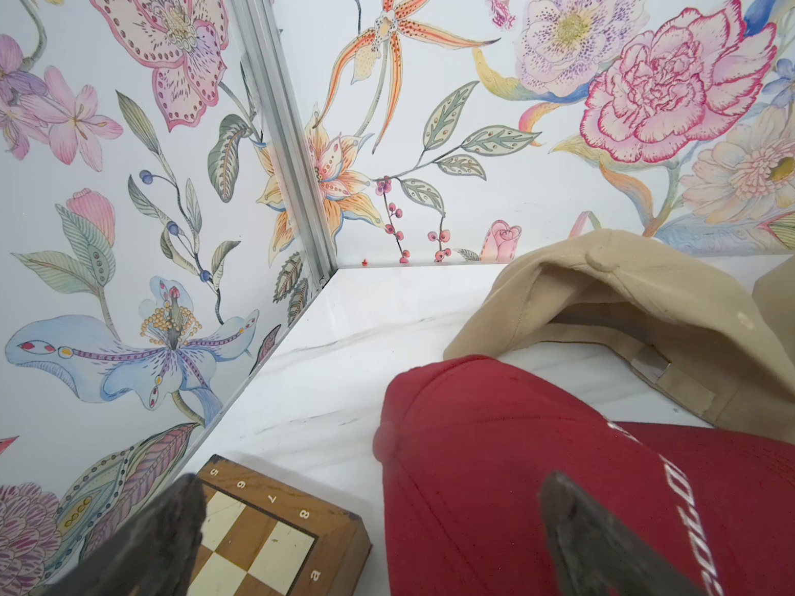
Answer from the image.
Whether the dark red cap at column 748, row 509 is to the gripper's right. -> Yes
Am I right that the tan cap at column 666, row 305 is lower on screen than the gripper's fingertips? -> No.
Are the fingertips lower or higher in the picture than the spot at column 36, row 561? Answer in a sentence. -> In the picture, the fingertips appear higher than the spot at column 36, row 561.
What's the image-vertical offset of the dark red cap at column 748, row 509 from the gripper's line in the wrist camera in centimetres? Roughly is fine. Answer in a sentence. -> Moving 6 centimeters down aligns it.
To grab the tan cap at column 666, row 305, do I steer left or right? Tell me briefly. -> Right!
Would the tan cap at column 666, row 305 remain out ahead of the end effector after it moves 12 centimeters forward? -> No
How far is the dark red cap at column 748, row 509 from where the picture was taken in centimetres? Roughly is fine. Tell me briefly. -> Depth: 15 centimeters.
